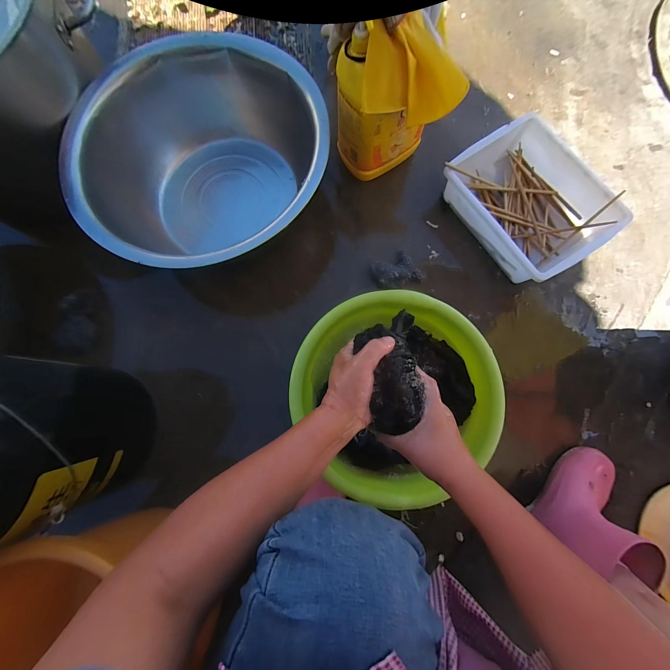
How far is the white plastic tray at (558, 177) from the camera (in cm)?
63.9
